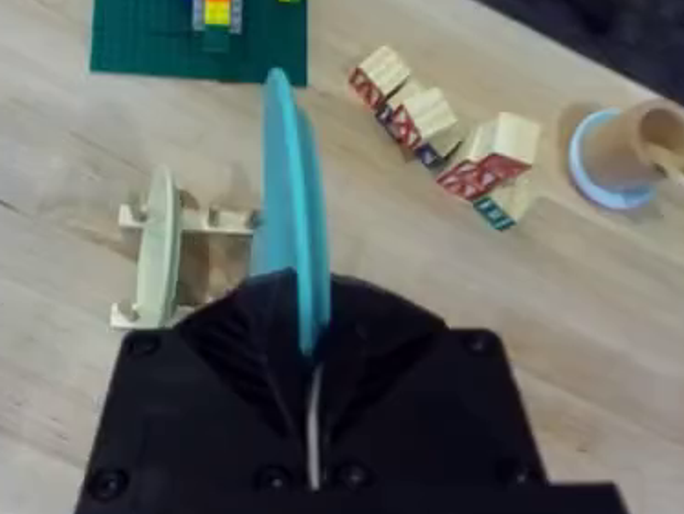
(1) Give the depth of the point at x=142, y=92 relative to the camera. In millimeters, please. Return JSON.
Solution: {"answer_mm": 480}
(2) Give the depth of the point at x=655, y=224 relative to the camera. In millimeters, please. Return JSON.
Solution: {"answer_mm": 560}
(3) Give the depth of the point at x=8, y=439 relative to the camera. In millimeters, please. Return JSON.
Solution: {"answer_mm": 422}
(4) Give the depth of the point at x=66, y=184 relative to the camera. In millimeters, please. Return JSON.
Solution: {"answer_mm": 456}
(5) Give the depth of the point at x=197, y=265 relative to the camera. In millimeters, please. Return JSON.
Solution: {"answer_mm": 468}
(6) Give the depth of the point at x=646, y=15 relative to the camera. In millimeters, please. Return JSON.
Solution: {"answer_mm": 1783}
